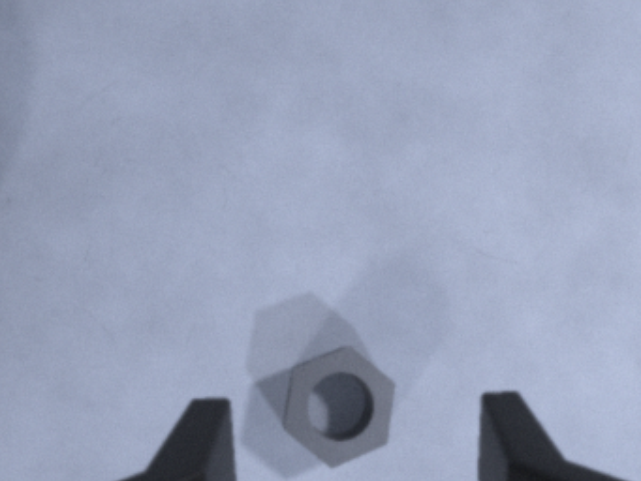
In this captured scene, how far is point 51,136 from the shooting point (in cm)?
25.7

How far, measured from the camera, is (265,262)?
257 millimetres

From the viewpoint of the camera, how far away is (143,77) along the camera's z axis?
0.265 meters

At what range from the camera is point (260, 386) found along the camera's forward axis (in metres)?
0.249

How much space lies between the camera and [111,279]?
0.820 ft

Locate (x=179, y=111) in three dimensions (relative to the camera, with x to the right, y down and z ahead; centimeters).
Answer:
(-5.8, -5.4, 26.4)

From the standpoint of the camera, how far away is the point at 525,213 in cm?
27.2

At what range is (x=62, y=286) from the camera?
0.248 metres

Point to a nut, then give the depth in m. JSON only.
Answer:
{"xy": [363, 429], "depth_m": 0.232}

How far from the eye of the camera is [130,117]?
0.262 metres

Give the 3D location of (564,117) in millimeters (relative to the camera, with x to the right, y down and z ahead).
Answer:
(115, -58, 282)
